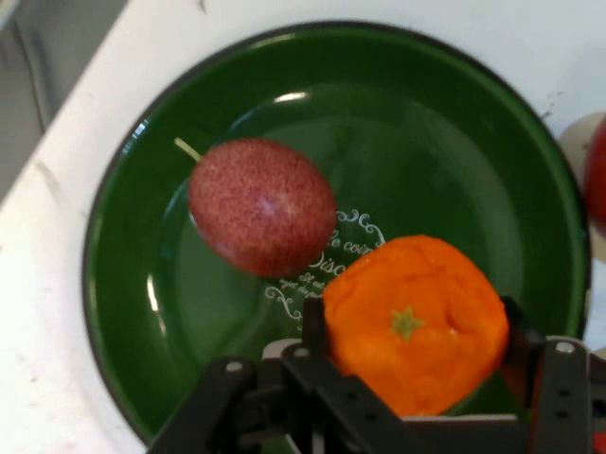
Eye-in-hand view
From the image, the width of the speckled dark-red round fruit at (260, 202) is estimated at 6.4 centimetres.
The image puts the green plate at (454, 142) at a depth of 27.0 centimetres.
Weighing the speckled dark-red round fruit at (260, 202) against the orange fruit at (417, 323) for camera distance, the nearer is the orange fruit.
